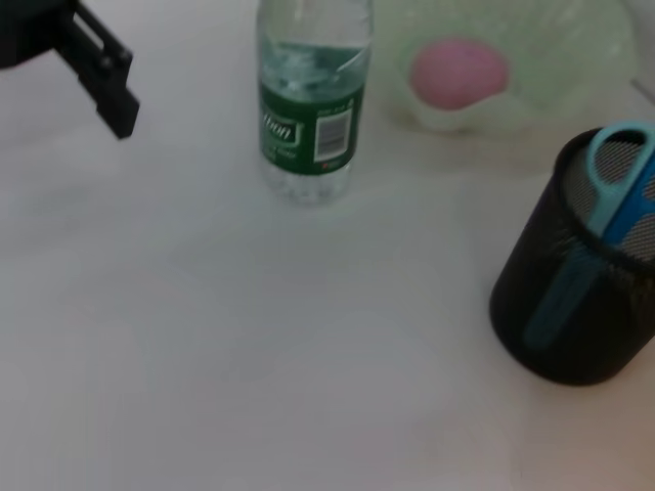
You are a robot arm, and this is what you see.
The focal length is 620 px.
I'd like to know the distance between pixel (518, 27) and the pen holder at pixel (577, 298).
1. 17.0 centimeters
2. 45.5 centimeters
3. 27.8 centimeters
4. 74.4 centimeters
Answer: 3
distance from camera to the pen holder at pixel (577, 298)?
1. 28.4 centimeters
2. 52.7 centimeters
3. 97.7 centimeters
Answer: 1
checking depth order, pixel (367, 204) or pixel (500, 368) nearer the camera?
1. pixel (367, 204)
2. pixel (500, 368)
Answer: 2
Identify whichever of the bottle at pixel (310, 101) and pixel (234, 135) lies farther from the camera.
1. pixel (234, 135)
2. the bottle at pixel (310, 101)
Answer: 1
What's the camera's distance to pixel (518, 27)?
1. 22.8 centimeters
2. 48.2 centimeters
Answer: 2
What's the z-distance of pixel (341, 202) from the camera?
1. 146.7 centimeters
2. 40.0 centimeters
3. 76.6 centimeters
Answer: 2
